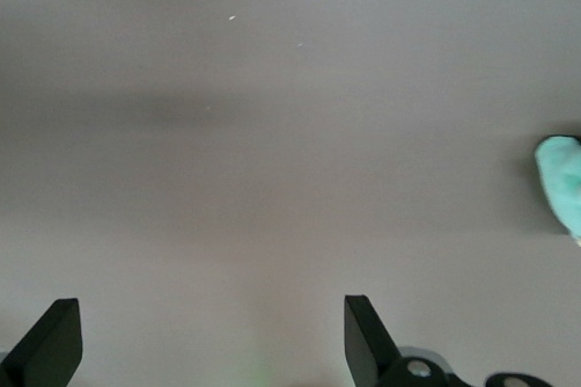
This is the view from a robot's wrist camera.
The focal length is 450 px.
<question>Looking at the image, how far left or right of the fingertips is the green plush dinosaur?
A) 0.329 metres to the left
B) 0.329 metres to the right</question>
<answer>B)</answer>
<question>How far past the fingertips, in the pointing direction, is the green plush dinosaur?
A) 0.422 metres
B) 0.255 metres
C) 0.154 metres
D) 0.697 metres</question>
<answer>B)</answer>
<question>Tell me whether the green plush dinosaur is above or below the gripper axis in the wrist view, and how far. Use m.</question>
<answer>0.004 metres up.</answer>
